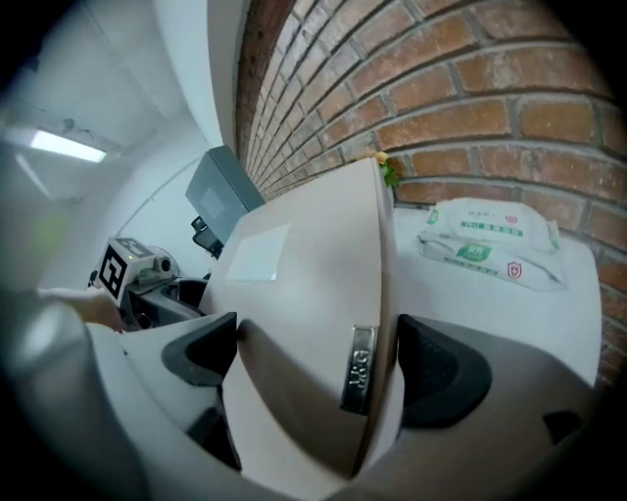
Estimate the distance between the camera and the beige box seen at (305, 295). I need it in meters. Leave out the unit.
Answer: 0.092
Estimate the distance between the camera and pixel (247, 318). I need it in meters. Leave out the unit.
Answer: 0.107
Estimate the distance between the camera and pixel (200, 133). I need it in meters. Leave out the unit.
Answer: 1.872
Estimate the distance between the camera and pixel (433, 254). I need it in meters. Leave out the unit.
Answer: 0.170
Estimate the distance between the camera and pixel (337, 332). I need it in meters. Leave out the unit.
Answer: 0.069
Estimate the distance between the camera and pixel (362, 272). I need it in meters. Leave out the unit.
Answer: 0.080
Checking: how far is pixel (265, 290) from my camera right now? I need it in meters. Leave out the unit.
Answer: 0.110
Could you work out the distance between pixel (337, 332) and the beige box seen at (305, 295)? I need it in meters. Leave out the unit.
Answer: 0.032
